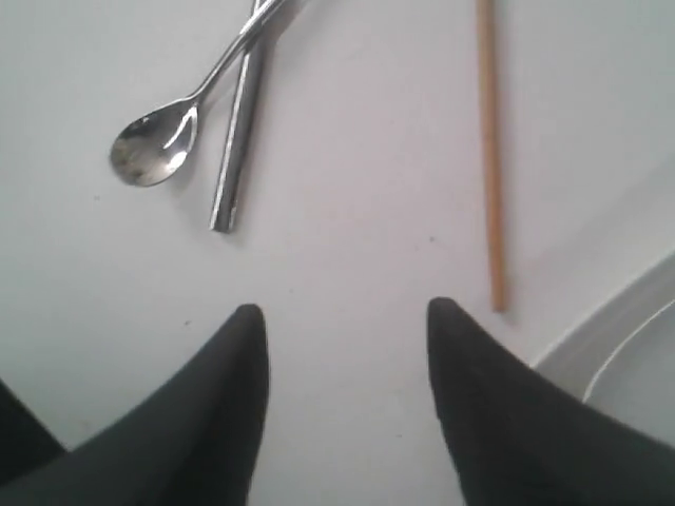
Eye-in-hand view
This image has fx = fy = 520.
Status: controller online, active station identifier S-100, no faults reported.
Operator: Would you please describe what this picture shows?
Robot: The picture shows a shiny metal spoon crossing a metal rod, a thin brown stick, and part of a pale, curved-edged object on a light surface, with two dark gripper fingers in the foreground.
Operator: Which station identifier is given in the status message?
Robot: The station identifier given is S-100.
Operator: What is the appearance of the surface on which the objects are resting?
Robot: The objects are resting on a plain, pale surface with a few small dark specks.
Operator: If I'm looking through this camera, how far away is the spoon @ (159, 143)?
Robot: about 24.7 cm
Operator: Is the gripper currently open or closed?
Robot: The gripper is open.
